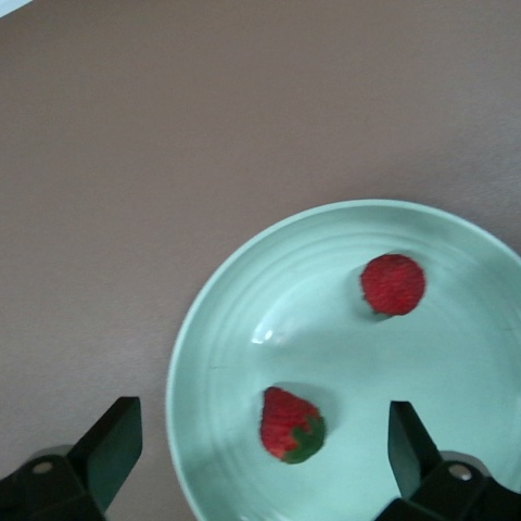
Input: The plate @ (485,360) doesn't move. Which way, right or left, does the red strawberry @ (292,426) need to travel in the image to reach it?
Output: right
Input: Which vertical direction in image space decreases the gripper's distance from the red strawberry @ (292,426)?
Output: down
